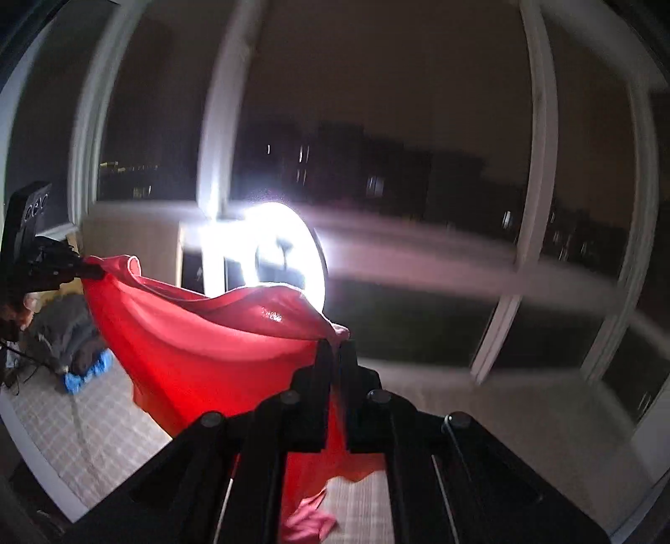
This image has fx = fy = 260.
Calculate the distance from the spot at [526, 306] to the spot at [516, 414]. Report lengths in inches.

14.1

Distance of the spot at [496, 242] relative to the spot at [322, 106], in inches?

22.6

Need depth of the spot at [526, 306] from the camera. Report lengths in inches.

26.2

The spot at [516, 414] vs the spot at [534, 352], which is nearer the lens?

spot at [516, 414]

